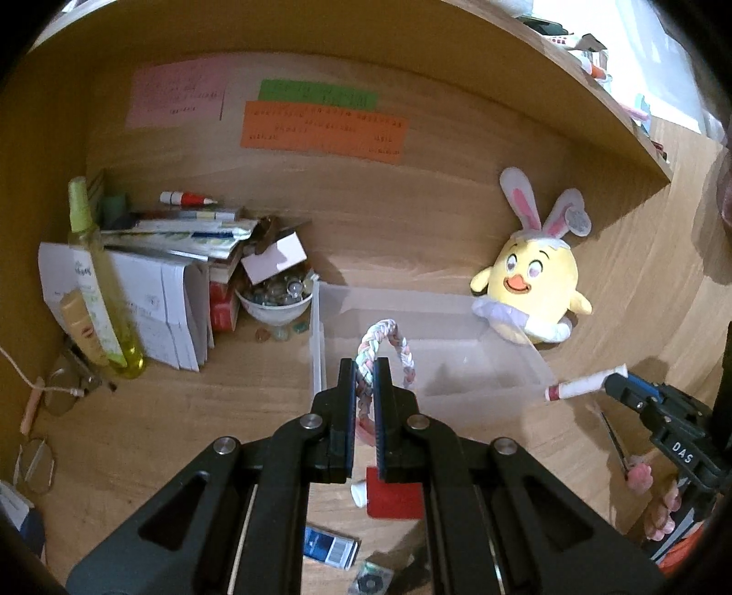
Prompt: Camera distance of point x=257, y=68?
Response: 235mm

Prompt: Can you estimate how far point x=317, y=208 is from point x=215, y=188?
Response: 142mm

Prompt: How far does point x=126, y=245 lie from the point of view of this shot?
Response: 199mm

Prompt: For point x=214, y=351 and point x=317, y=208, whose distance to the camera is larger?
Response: point x=317, y=208

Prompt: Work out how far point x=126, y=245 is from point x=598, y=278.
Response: 627mm

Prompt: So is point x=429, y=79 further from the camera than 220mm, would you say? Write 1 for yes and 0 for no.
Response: 1

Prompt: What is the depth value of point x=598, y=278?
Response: 338mm

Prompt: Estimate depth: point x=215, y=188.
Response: 311mm

